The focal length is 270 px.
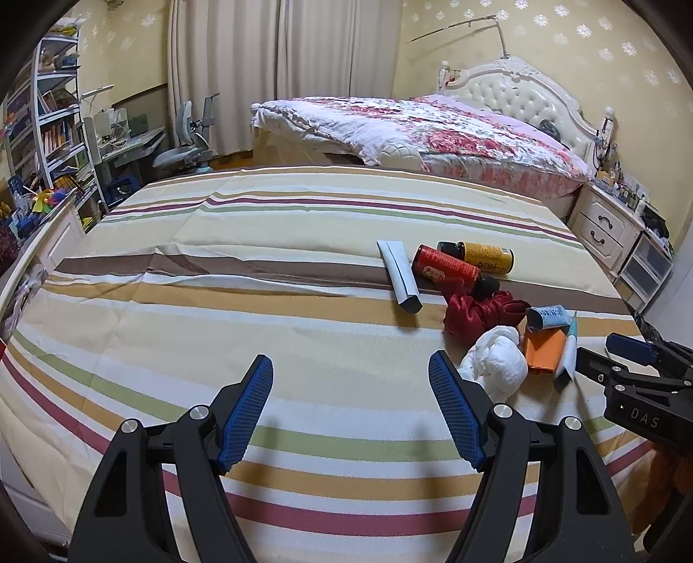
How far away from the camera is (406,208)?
0.976ft

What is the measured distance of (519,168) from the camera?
761mm

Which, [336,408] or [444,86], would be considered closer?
[336,408]

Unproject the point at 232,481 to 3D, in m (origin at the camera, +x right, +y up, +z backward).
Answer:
(-0.059, -0.096, -0.098)

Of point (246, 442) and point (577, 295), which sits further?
point (577, 295)

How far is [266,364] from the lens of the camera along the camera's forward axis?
4.33 inches

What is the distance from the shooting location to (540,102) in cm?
134.0

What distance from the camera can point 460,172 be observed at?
2.104 feet

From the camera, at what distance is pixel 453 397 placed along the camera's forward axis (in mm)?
88

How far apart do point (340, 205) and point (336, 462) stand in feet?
0.85

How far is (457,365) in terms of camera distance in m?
0.15

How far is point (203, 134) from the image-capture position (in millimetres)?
1676

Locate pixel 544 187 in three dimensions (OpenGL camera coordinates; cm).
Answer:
(90.4, 48.2, -92.6)

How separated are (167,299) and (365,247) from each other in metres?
0.18

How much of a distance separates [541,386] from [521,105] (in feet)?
8.30

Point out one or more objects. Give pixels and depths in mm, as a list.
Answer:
- flat grey box [400, 277]: 186 mm
- tissue [497, 364]: 118 mm

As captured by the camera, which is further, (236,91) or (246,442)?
(236,91)

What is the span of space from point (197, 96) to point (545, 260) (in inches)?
112.01
